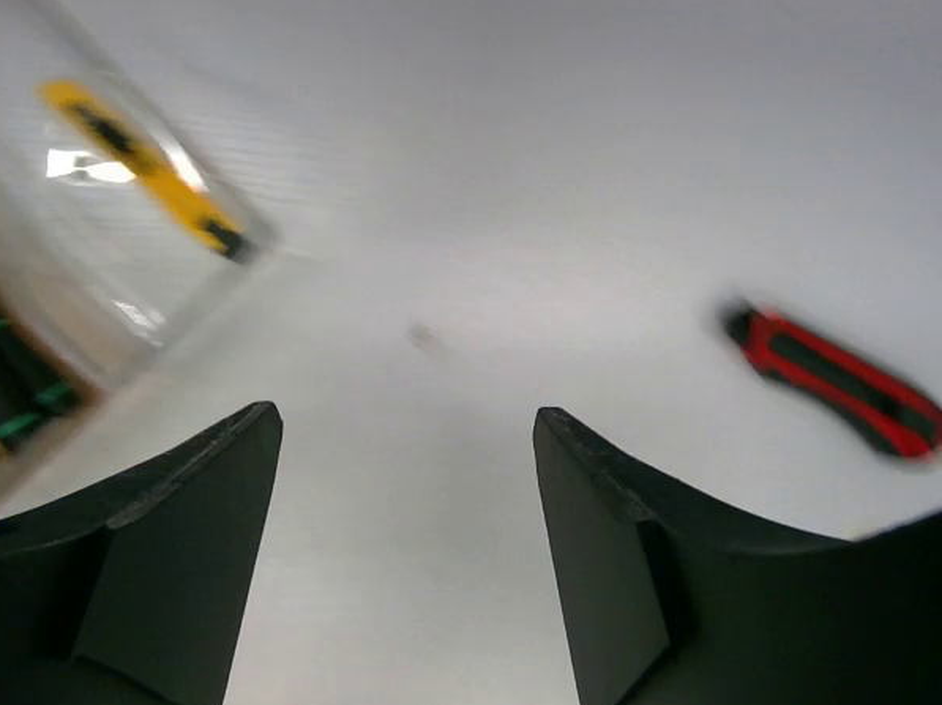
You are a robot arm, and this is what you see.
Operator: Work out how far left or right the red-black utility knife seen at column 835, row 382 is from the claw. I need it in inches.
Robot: 8.2 in to the right
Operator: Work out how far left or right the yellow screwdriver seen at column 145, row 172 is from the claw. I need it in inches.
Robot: 4.6 in to the left
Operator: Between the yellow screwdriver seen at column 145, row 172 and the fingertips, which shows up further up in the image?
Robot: the yellow screwdriver seen at column 145, row 172
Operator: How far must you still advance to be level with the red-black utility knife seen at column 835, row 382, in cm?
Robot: ~10.2 cm
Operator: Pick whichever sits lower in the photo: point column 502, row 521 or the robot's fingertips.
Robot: point column 502, row 521
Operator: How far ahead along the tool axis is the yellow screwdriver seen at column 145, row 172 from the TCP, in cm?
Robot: ~14.1 cm
